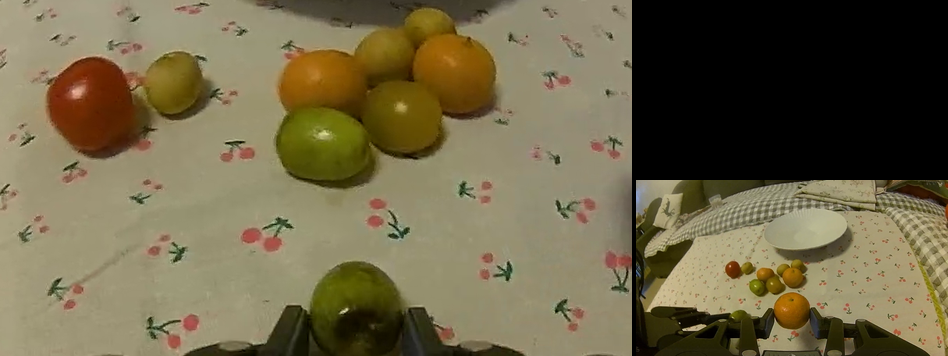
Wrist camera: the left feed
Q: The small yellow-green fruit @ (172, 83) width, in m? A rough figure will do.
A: ~0.03 meters
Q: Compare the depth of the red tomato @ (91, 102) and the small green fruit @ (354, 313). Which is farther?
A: the red tomato
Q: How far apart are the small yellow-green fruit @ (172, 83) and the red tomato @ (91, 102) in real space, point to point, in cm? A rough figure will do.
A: ~4 centimeters
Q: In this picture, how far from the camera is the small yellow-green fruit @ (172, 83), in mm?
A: ~235 millimeters
